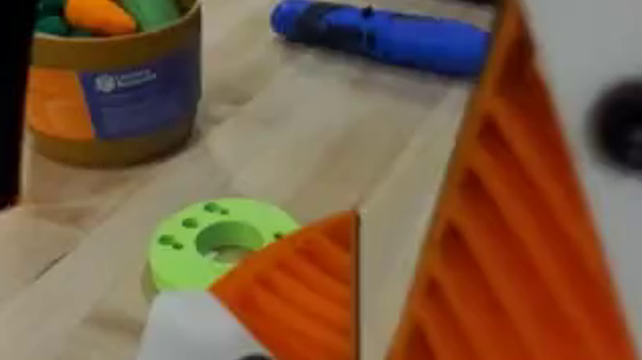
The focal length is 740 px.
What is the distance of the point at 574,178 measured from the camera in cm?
10.3

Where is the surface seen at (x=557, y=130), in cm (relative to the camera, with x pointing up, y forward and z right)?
(0.7, 10.3, 3.3)

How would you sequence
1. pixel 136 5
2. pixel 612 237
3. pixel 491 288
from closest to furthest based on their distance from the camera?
pixel 612 237, pixel 491 288, pixel 136 5

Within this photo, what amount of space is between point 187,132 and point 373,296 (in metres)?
0.203

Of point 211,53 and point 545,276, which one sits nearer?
point 545,276

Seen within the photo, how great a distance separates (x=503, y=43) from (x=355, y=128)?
1.542 feet

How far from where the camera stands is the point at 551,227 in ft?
0.355

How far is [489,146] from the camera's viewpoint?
0.108 m

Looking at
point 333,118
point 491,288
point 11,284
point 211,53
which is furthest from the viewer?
point 211,53

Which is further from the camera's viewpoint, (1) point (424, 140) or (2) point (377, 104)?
(2) point (377, 104)

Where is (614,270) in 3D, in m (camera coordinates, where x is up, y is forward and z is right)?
(-0.012, 0.095, 0.039)

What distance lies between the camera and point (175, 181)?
50.5cm

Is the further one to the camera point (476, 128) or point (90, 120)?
point (90, 120)

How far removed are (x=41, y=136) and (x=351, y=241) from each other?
1.344 feet

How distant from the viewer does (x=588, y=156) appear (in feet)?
0.306

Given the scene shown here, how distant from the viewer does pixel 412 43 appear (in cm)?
63.7

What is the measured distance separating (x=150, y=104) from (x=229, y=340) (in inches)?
15.43

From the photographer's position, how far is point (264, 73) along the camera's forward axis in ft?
2.119

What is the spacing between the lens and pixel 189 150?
21.18 inches

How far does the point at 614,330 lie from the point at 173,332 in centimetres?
6.8

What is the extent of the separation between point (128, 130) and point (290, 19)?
9.50 inches

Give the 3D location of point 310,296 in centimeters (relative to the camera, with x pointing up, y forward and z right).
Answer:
(-2.1, 13.2, -0.2)

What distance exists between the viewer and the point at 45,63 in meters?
0.460
